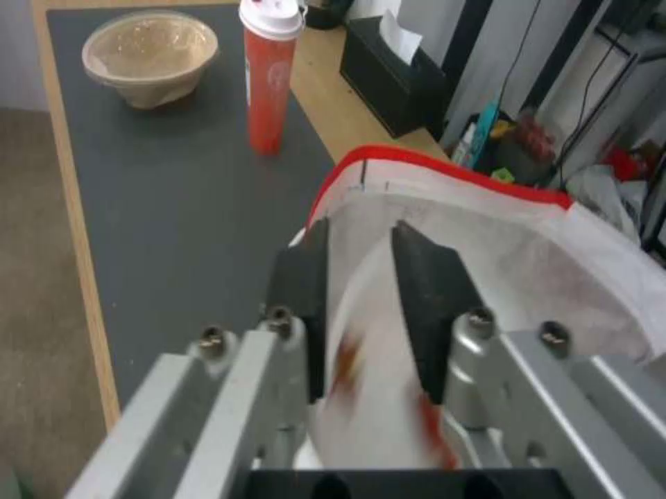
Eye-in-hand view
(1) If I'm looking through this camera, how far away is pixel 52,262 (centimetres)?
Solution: Around 124.6 centimetres.
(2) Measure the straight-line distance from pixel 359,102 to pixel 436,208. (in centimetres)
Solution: Around 60.8 centimetres.
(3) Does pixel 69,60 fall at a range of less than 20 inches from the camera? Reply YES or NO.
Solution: NO.
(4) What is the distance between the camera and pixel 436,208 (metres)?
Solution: Around 0.195 metres.
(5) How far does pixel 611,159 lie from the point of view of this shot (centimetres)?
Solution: Around 205.7 centimetres.
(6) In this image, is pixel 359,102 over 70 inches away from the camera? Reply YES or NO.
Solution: NO.
